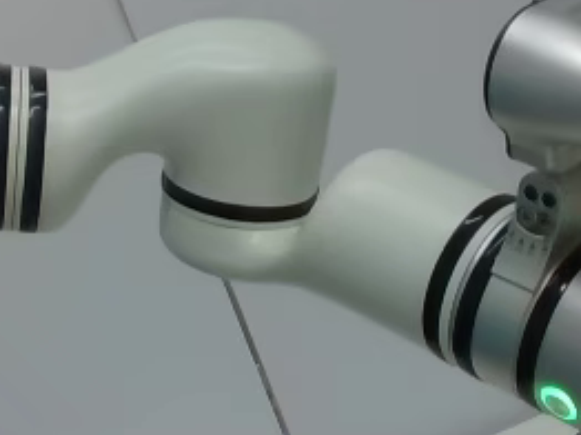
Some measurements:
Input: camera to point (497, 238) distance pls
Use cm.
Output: 44.3cm
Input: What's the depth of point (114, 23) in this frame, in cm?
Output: 83.2cm
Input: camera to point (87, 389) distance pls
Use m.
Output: 0.837m
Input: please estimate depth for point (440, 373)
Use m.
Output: 0.887m
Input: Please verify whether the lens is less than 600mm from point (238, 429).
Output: No
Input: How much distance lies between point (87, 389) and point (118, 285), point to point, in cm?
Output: 6.8cm
